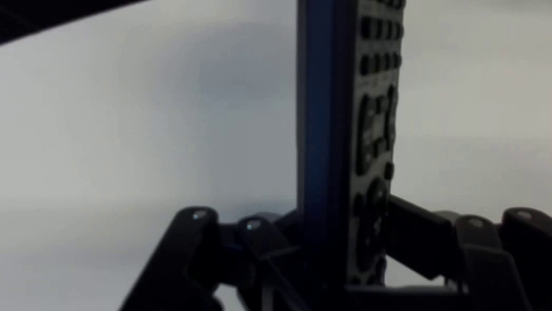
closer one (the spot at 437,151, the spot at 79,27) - the spot at 79,27
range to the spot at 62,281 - 8.1 inches
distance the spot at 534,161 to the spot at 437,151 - 2.4 inches
